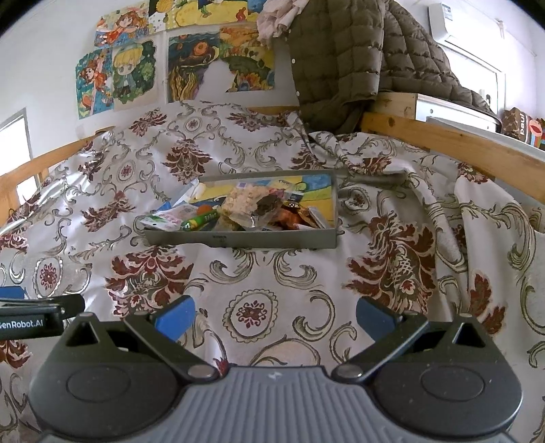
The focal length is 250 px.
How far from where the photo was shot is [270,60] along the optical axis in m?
1.004

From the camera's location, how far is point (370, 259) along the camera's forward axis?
1.100 ft

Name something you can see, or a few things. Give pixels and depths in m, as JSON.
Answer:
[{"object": "white-green packet", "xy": [165, 218], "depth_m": 0.447}, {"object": "shiny floral bedspread", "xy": [392, 256], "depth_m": 0.293}, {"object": "wooden rail", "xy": [460, 143], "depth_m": 0.341}, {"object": "grey tray", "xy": [238, 238], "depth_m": 0.387}, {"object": "green tube", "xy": [201, 220], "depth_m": 0.428}, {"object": "olive quilted jacket", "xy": [337, 58], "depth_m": 0.641}]

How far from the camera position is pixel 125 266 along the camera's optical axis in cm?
35.2

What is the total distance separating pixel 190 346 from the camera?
0.803 ft

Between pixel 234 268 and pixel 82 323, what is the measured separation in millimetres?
285

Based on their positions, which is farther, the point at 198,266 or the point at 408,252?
the point at 198,266

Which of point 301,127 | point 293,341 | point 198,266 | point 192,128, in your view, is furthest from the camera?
point 301,127

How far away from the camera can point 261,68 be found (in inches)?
40.20

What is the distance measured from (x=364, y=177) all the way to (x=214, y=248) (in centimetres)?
33.4

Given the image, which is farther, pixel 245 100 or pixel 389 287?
pixel 245 100

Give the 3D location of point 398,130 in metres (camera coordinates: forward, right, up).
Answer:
(0.528, 0.299, 0.261)

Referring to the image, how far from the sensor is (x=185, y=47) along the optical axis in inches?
35.71

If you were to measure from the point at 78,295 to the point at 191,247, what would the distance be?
0.239m

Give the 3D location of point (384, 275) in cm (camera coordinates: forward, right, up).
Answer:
(30.0, 13.8, -5.0)

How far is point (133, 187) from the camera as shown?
609 millimetres

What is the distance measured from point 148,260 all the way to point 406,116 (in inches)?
25.96

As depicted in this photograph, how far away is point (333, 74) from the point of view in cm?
70.2
